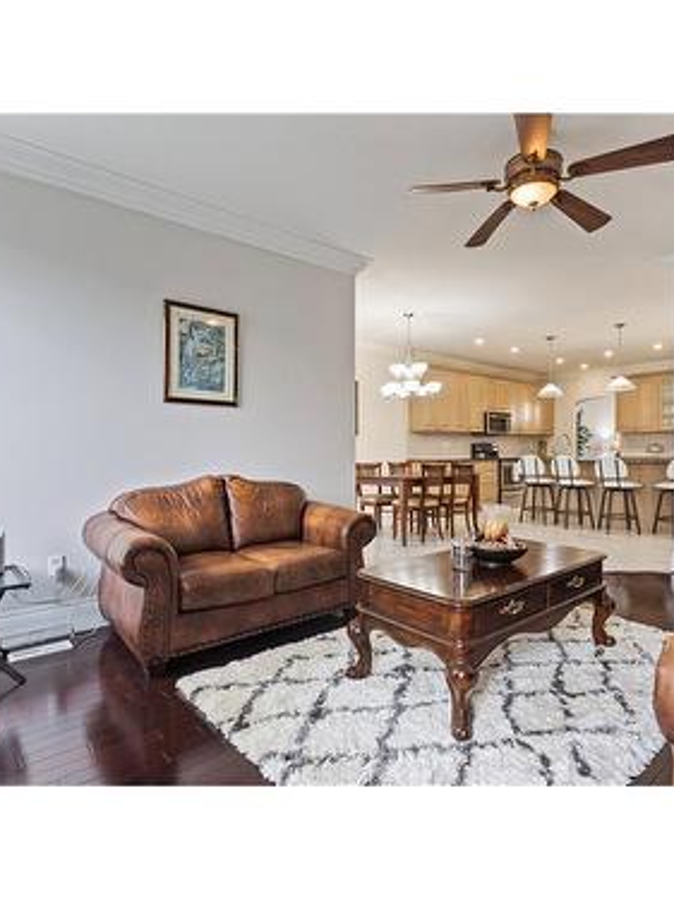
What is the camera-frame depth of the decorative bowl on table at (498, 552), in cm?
227.7
